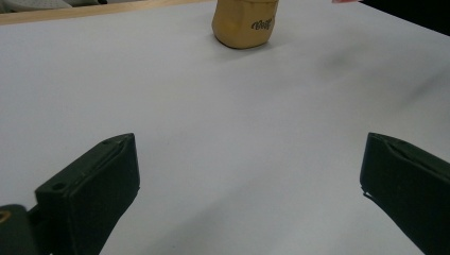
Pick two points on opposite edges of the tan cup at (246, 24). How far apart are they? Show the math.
Actual size: about 8.2 cm
Opposite edges: (212, 24), (274, 24)
Size in the image = 274 - 212 = 62 px
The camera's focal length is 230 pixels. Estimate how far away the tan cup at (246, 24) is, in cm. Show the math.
Distance = focal length * actual size / size in the image = 230 * 8.2 / 62 = 30.4 cm
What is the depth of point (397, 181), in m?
0.074
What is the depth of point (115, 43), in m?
0.281
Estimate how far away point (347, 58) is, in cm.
33.0
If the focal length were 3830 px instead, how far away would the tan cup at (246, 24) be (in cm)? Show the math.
Distance = focal length * actual size / size in the image = 3830 * 8.2 / 62 = 506.5 cm
